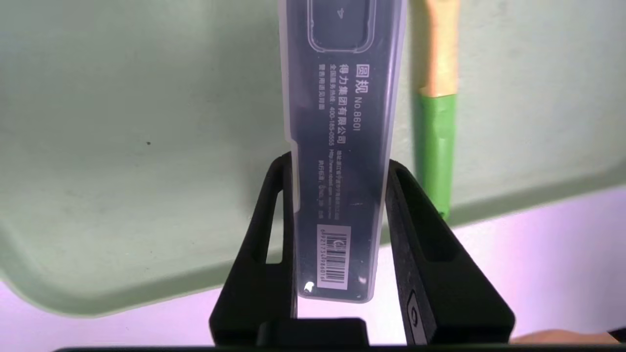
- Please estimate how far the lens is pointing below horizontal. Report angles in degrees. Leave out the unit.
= 64
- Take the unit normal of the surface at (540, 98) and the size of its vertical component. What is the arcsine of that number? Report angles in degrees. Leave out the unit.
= 89
